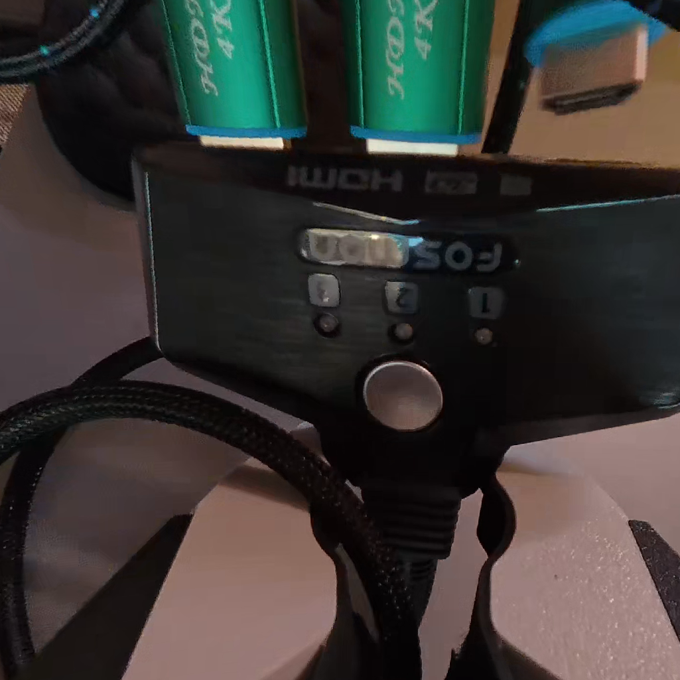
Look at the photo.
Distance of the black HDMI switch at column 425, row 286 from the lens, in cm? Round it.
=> Close to 9cm.
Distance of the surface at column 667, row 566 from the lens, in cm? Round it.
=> Close to 7cm.
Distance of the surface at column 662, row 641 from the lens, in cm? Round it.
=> Close to 6cm.
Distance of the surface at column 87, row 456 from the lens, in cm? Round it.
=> Close to 18cm.
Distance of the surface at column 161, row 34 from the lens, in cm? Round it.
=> Close to 23cm.
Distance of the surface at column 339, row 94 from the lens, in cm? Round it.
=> Close to 22cm.
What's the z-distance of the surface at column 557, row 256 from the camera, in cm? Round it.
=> I'd estimate 8cm.
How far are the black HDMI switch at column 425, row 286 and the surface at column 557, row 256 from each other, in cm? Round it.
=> Close to 2cm.
